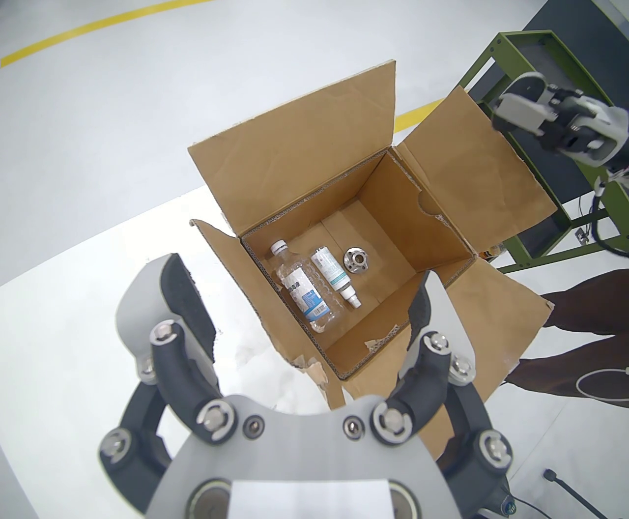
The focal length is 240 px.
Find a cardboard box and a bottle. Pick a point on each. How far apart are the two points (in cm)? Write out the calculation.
Cardboard box: at (311, 173), depth ≈ 33.1 cm
Bottle: at (322, 258), depth ≈ 46.1 cm
Offset across the image ≈ 12.1 cm
Depth offset = 46.1 - 33.1 = 13.0 cm
Straight-line distance = √(offset across the image² + depth offset²) = √(12.1² + 13.0²) = 17.8 cm
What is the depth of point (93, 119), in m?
1.087
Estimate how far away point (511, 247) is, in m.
0.829
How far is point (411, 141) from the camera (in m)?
0.379
